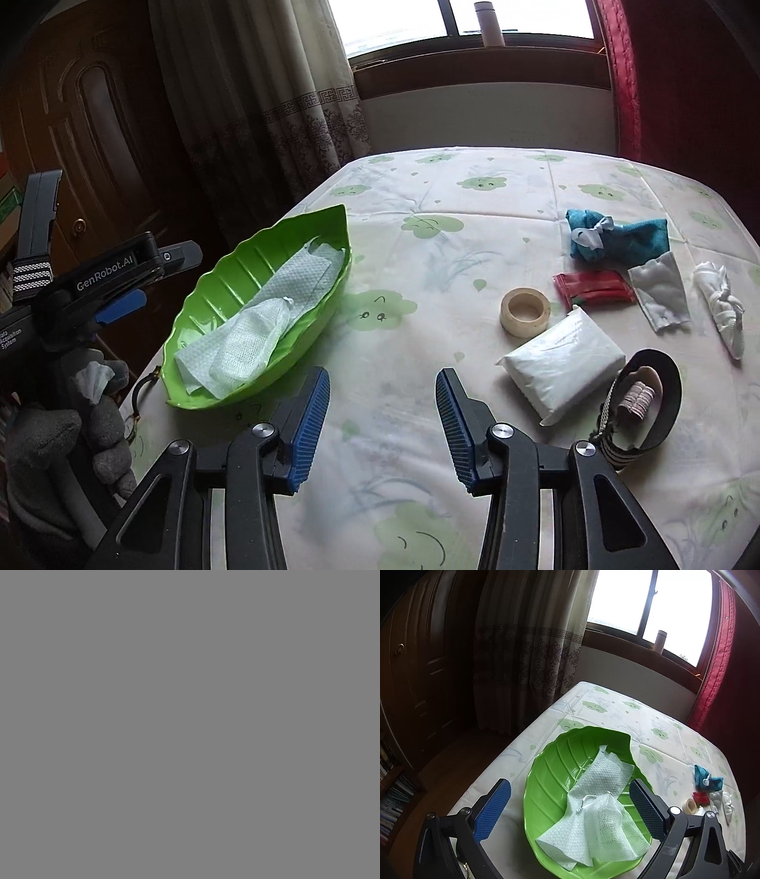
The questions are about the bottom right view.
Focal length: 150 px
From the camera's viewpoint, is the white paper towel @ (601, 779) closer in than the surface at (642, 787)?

no

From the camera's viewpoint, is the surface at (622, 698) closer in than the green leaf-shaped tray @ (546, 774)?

no

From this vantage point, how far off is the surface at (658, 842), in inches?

5.9 inches

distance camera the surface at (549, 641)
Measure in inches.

26.5 inches

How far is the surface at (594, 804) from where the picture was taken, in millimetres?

161 millimetres

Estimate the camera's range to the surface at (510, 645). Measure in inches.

28.7 inches

